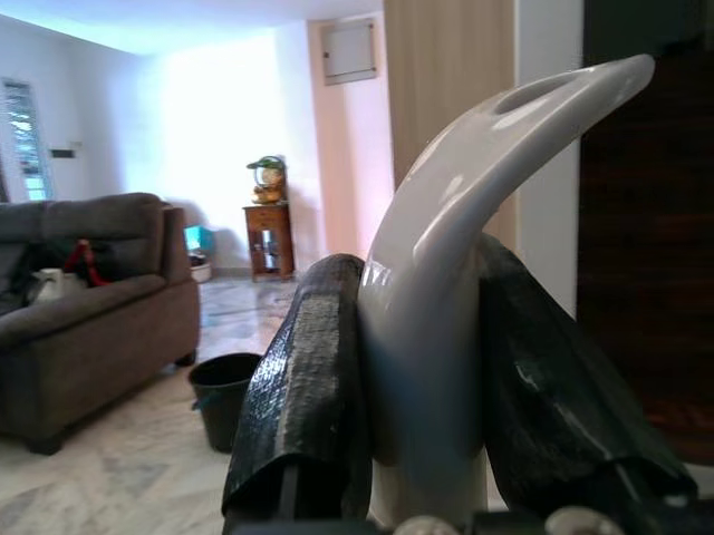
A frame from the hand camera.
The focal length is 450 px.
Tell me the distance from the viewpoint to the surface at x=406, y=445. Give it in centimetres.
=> 7.0
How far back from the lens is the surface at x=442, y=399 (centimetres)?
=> 6.6
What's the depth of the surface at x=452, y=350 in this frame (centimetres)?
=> 6.4
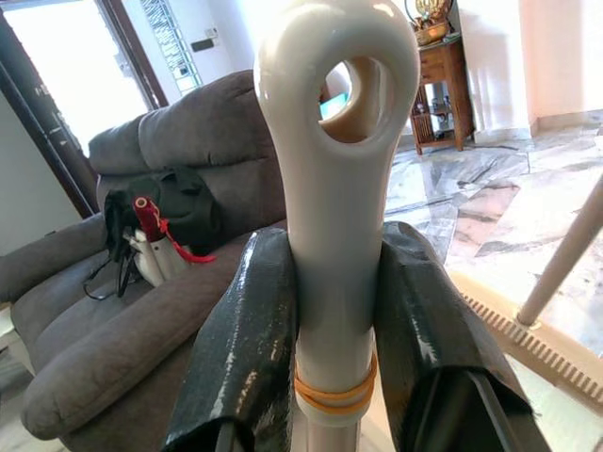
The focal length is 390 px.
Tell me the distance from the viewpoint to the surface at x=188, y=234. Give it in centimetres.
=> 84.4
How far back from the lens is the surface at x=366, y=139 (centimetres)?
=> 6.8
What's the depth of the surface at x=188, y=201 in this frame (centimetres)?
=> 87.8
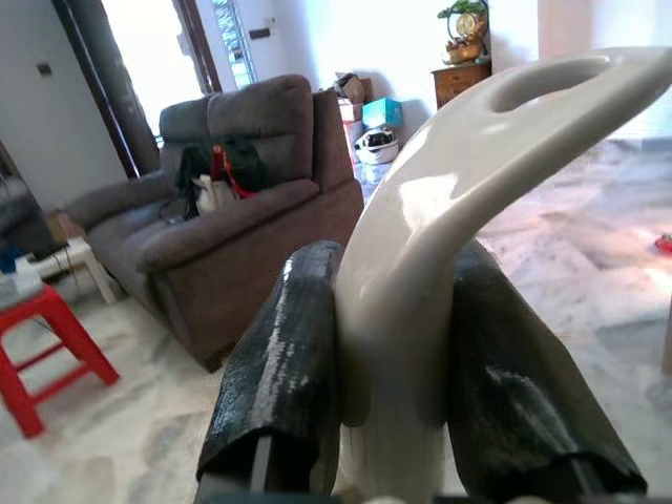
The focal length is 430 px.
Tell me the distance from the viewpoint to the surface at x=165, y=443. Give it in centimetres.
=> 114.3
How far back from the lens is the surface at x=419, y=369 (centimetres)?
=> 6.5
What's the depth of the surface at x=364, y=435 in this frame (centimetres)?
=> 7.5
